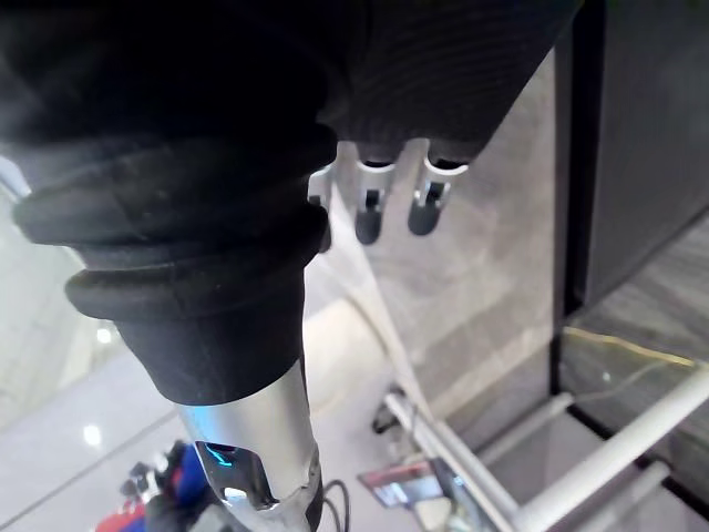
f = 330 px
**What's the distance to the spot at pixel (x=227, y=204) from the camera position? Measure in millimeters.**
52 mm.

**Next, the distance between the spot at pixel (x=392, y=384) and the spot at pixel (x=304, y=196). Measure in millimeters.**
1038 mm.

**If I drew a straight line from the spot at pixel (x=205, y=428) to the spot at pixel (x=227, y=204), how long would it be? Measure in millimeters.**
59 mm.

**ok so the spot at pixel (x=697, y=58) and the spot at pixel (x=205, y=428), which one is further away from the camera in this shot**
The spot at pixel (x=697, y=58).

